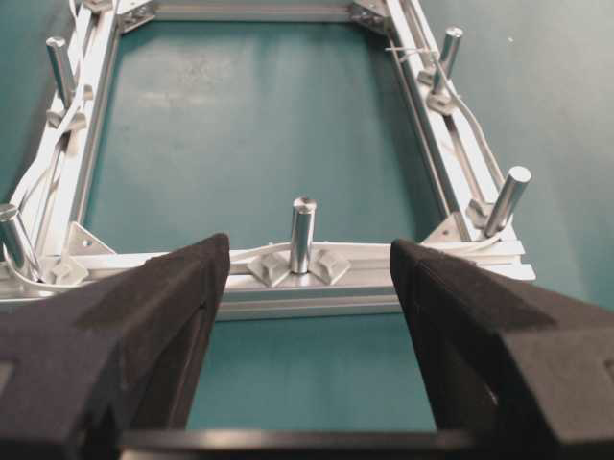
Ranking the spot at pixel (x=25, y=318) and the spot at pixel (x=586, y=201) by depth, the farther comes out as the spot at pixel (x=586, y=201).
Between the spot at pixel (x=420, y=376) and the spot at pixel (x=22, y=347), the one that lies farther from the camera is the spot at pixel (x=420, y=376).
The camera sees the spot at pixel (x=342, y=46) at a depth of 57 cm.
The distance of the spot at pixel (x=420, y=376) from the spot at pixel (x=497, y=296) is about 25 cm.
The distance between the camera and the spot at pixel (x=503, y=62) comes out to 57 cm.
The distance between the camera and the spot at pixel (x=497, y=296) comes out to 11 cm.
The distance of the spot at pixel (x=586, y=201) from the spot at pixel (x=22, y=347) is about 45 cm.
